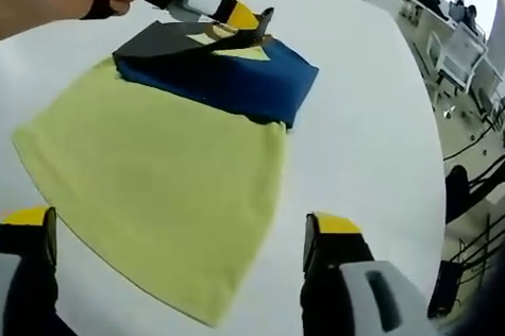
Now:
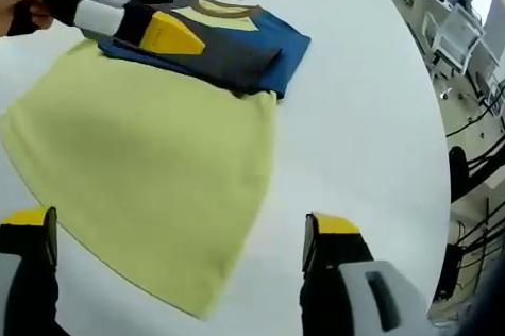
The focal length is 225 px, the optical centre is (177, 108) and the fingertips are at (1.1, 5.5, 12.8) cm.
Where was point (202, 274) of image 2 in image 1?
[212, 285]
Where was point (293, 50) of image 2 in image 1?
[302, 80]
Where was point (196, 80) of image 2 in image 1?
[208, 107]
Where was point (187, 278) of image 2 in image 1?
[200, 289]
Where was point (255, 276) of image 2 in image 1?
[262, 289]
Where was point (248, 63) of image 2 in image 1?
[260, 91]
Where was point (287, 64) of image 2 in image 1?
[296, 94]
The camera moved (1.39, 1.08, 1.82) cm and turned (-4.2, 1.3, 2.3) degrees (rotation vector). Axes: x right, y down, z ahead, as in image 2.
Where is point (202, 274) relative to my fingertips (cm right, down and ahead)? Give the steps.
Same point in image 1: (212, 285)
Lens distortion: too large to triangulate
Depth ≈ 14.1 cm
Right of the camera ≈ 1.9 cm
Down from the camera ≈ 13.0 cm
From the fingertips = (right, down, depth) − fingertips = (1.9, 13.0, 14.1) − (1.1, 5.5, 12.8) = (0.8, 7.5, 1.3) cm
Between the fingers? no
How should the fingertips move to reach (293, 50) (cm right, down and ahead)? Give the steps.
Same point in image 1: (302, 80)
Lens distortion: too large to triangulate
Depth ≈ 28.2 cm
Right of the camera ≈ 16.6 cm
Down from the camera ≈ -8.3 cm
From the fingertips = (right, down, depth) − fingertips = (16.6, -8.3, 28.2) − (1.1, 5.5, 12.8) = (15.5, -13.8, 15.4) cm
Between the fingers? no
